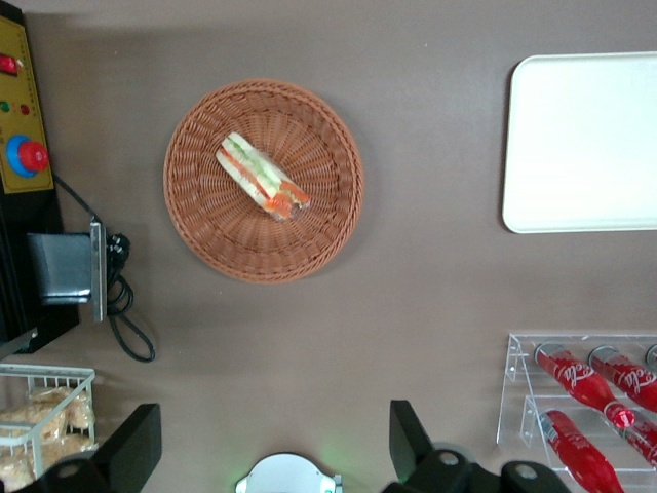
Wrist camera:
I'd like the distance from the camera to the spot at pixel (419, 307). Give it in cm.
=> 67.0 centimeters
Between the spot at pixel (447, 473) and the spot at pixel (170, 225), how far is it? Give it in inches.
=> 24.5 inches
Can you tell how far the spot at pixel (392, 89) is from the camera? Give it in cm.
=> 60.2 centimeters
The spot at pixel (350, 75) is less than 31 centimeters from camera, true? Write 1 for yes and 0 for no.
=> 0
